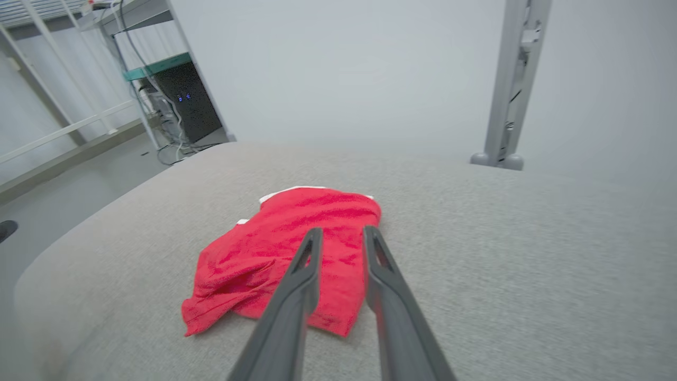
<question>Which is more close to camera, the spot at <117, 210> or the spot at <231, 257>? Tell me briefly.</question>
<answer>The spot at <231, 257>.</answer>
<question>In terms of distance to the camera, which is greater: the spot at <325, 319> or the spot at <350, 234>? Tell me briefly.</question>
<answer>The spot at <350, 234>.</answer>
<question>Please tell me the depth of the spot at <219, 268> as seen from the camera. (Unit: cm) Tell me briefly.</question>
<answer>Around 22.9 cm.</answer>
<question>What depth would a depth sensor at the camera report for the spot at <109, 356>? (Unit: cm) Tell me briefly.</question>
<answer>Roughly 23.2 cm from the viewpoint.</answer>
